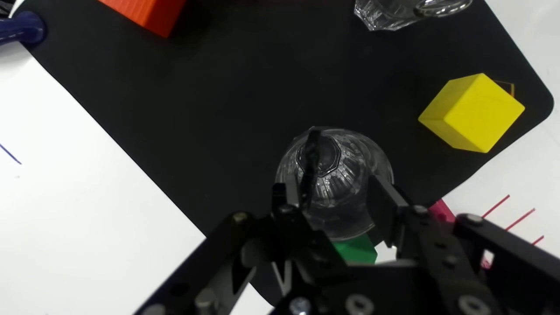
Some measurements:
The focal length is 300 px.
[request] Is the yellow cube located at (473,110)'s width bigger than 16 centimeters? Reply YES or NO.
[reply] NO.
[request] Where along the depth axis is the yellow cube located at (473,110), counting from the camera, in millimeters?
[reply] 252 millimeters.
